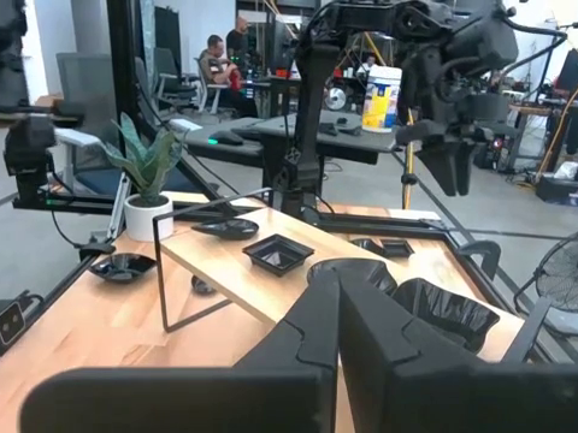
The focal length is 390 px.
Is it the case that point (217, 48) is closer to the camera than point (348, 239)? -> no
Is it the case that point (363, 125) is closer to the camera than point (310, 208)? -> no
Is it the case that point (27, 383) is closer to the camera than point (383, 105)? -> yes
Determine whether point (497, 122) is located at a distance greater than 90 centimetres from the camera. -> no
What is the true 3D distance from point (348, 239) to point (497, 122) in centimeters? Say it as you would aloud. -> forty-two centimetres
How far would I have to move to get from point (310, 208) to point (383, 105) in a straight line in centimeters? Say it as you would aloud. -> fifty-seven centimetres
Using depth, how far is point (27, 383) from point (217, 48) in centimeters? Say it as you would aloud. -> four hundred fifty-three centimetres
